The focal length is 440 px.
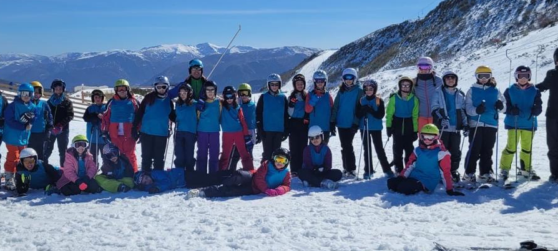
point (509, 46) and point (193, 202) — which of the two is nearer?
point (193, 202)

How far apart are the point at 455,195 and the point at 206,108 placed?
4314 mm

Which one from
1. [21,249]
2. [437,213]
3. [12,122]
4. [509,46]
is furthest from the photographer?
[509,46]

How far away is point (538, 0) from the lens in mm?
51057

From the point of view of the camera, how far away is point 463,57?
97.0 feet

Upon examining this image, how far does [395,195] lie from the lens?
685cm

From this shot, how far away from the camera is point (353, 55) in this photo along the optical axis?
262ft

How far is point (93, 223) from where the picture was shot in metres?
5.46

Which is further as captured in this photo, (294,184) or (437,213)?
(294,184)

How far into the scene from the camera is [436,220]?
221 inches

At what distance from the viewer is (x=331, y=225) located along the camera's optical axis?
5428mm

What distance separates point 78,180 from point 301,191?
3720 millimetres

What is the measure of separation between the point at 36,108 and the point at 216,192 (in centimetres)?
371

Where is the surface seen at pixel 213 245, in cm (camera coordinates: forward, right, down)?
(475, -72, 131)

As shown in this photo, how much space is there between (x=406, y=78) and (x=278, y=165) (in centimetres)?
270

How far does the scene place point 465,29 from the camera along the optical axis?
5431 centimetres

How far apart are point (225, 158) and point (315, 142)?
1.72 meters

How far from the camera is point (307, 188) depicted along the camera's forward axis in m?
7.49

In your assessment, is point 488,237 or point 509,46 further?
point 509,46

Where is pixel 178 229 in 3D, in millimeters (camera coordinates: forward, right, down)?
(5281, -1227, 1269)

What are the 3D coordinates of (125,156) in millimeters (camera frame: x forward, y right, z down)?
(7910, -2842, 573)

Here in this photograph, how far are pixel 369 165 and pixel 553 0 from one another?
50291 mm

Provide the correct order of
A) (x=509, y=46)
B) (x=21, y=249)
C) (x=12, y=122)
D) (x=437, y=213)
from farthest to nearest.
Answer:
(x=509, y=46)
(x=12, y=122)
(x=437, y=213)
(x=21, y=249)
